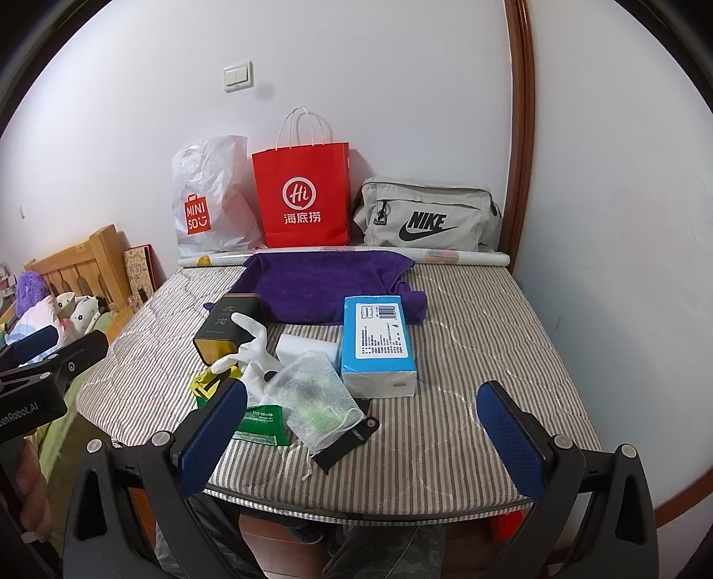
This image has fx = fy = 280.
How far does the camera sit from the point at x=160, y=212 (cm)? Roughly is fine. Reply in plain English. The point at x=160, y=212 lies at roughly 74 centimeters from the camera.
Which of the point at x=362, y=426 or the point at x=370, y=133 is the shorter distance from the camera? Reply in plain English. Measured from the camera, the closer of the point at x=362, y=426 and the point at x=370, y=133 is the point at x=362, y=426.
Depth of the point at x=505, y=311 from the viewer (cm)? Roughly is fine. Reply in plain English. The camera sees the point at x=505, y=311 at a depth of 49 centimeters.
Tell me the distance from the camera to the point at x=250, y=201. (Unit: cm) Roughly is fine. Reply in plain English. The point at x=250, y=201 lies at roughly 68 centimeters from the camera.
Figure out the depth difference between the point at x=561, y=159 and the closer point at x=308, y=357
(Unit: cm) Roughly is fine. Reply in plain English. How much farther the point at x=561, y=159 is than the point at x=308, y=357 from the camera: 14 centimeters.
